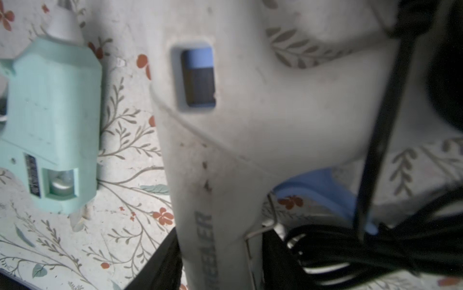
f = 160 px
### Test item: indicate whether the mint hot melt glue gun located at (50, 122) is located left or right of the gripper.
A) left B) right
A

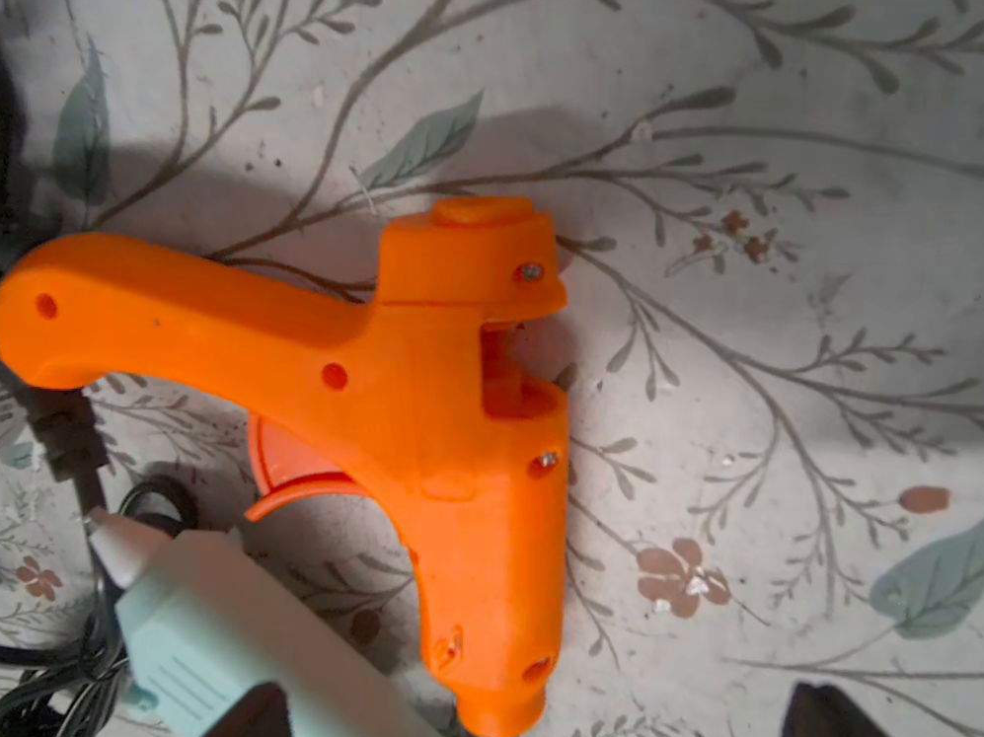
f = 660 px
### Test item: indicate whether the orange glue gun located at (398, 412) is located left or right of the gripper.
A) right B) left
B

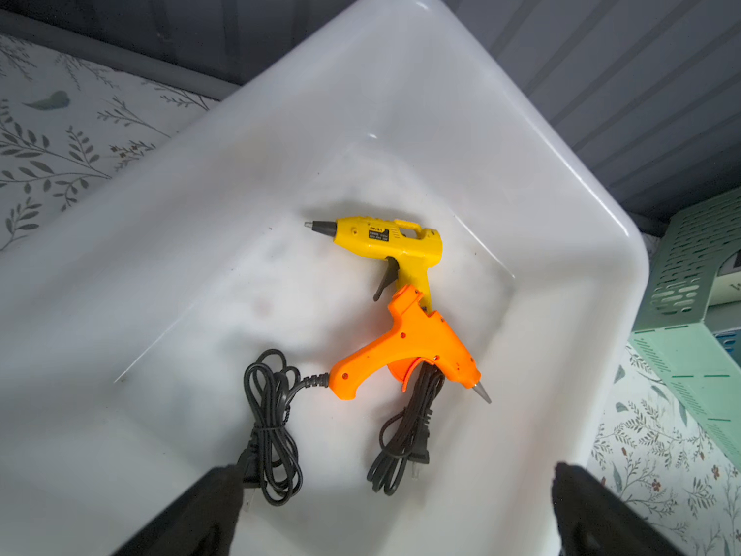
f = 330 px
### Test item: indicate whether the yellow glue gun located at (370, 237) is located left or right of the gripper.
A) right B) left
B

